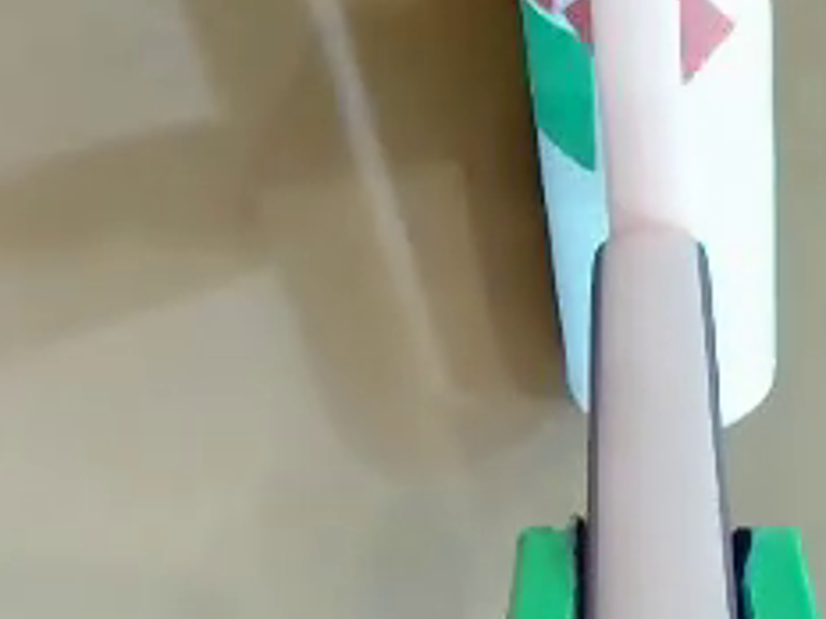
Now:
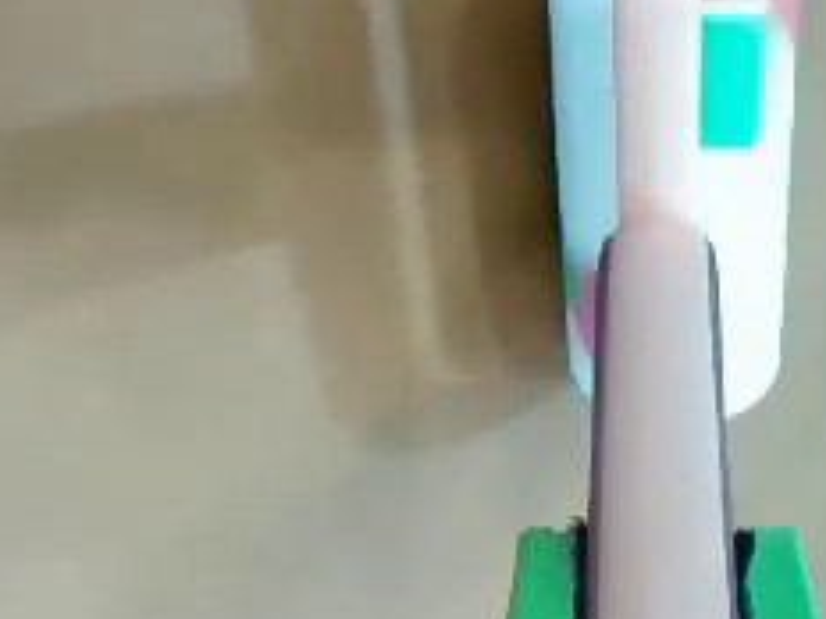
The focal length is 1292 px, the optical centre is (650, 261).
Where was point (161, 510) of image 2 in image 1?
out of view
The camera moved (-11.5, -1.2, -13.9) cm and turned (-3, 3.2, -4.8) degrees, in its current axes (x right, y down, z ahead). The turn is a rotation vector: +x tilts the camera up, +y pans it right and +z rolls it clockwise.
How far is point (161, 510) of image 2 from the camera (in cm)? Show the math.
Same point in image 1: out of view, so can't triangulate
Depth ≈ 19.3 cm
